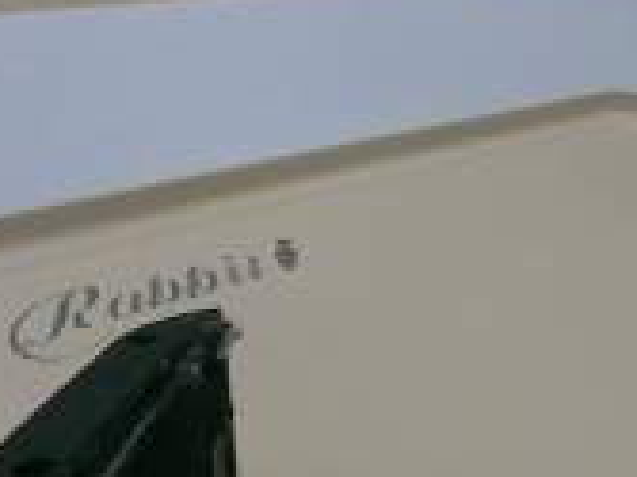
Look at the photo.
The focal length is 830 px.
The vector from point (444,62) to the tray at (528,394) has a length of 28.3cm.
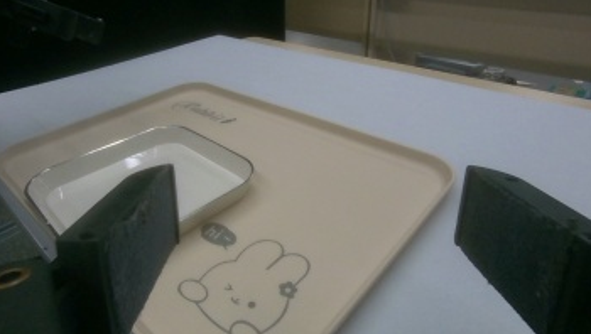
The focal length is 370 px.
The vector from the tray at (399,176) to point (507,252) has a length of 24.5cm.
